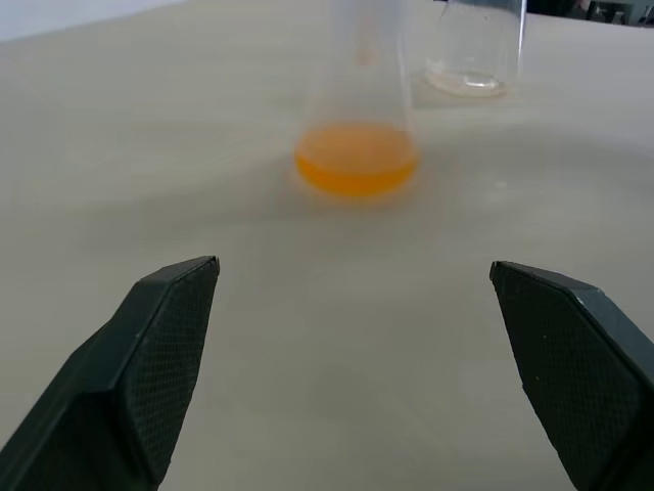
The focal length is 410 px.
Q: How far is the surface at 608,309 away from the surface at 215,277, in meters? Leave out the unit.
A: 0.083
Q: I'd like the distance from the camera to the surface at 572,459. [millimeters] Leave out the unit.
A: 70
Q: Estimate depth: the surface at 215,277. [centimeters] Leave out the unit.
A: 10.1
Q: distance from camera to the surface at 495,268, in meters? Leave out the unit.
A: 0.102
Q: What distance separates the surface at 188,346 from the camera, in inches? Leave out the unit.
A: 3.1
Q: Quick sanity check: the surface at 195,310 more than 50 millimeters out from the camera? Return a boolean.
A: true
